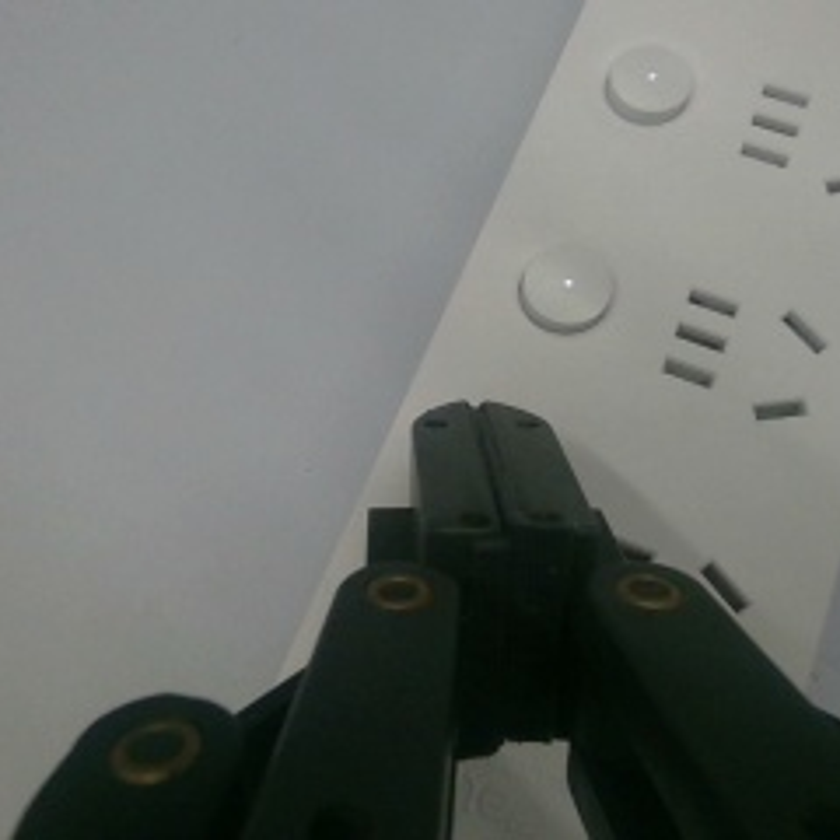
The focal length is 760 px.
Query: If you scatter-plot the objects' pixel coordinates on matplotlib's default y-up axes without inverting them, which of the round button located at (652, 82) or the power strip is plotted lower?
Result: The round button.
Query: If you convert top-origin pixel y to y-up coordinates using y' = height - y, which has the smaller y', the round button located at (652, 82) or the power strip?
Result: The power strip.
Query: With columns numbered from the right edge, is the column shift that would bring the power strip to the centre negative or positive?
Result: Positive.
Query: Suppose a robot must pull the power strip, not push it, so it ends up further off-centre in the image. Which side of the power strip should the gripper hold, right or left?
Result: Right.
